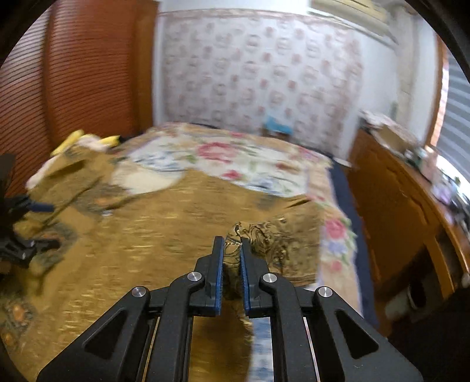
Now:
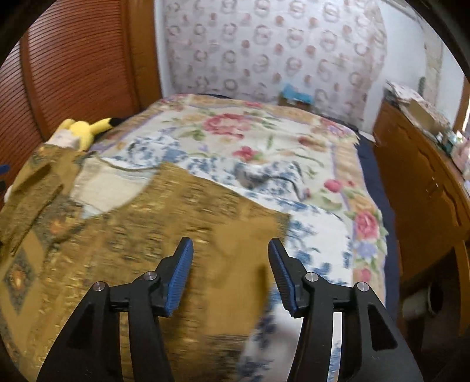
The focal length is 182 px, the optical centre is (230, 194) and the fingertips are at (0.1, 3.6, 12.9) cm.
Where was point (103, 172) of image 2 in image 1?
[138, 170]
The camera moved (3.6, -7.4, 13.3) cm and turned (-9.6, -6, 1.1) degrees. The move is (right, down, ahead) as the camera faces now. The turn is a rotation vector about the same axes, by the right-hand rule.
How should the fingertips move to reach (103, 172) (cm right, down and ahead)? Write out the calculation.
Match in image 1: (138, 170)
Lens distortion: too large to triangulate
Depth by eye ≈ 23.4 cm
Right of the camera ≈ -20.0 cm
Down from the camera ≈ -3.5 cm
Offset = (right, down, depth) - fingertips = (-20.0, -3.5, 23.4) - (0.1, 3.6, 12.9) = (-20.1, -7.1, 10.5) cm
Between the fingers? no
